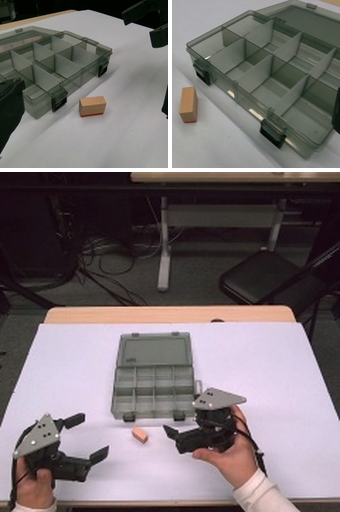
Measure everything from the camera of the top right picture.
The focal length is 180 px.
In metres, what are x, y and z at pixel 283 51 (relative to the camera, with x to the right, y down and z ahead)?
(0.034, -0.043, 0.238)

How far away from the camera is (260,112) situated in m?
0.18

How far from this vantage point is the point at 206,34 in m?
0.25

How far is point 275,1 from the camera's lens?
40.4cm

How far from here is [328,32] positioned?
0.32 m

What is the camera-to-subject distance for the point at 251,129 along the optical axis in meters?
0.20

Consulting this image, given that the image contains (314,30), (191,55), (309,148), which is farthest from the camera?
(314,30)

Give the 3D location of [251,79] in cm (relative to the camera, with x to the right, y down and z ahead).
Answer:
(-0.6, -0.5, 21.3)

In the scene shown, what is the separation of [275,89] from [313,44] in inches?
3.18

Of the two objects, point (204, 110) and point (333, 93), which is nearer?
point (333, 93)

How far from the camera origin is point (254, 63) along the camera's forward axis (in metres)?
0.26

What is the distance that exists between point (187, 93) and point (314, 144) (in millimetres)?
139

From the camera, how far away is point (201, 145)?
184 mm

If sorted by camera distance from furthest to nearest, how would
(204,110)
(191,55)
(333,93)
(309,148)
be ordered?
(191,55)
(204,110)
(333,93)
(309,148)

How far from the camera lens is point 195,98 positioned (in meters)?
0.20

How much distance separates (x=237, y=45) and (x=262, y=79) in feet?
0.19

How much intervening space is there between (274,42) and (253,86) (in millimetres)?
108

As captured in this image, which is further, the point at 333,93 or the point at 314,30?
the point at 314,30

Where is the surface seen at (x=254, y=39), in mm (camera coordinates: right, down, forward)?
(-3, -65, 264)

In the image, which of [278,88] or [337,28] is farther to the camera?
[337,28]

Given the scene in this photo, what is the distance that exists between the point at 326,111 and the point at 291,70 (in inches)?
2.39

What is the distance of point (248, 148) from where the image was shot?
18.7 cm

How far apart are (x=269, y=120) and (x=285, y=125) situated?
0.054 ft
